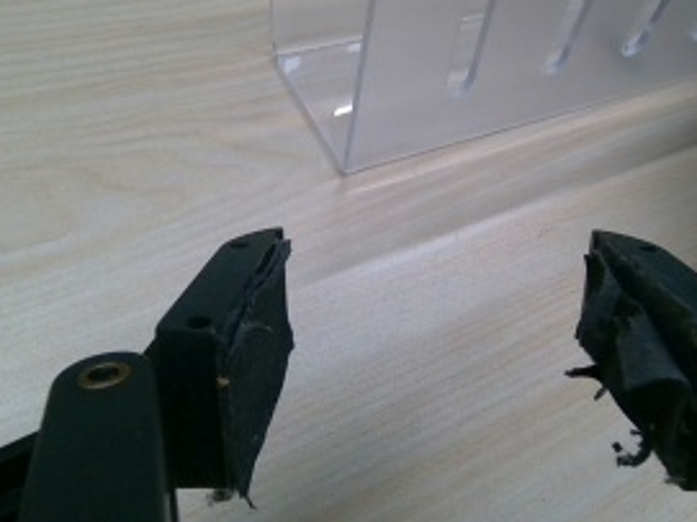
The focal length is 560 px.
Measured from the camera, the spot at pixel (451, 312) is 16.8 cm away.
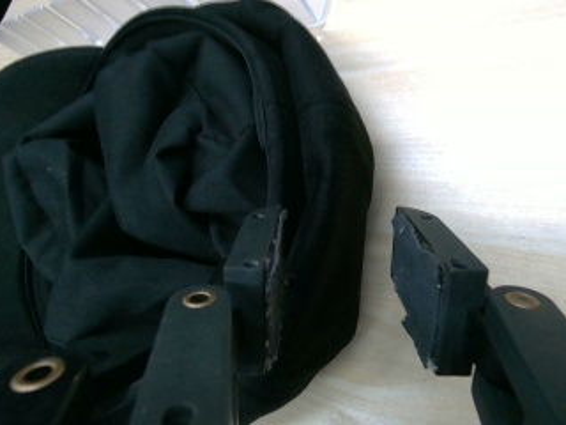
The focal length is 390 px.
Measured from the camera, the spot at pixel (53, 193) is 20.1 cm away.
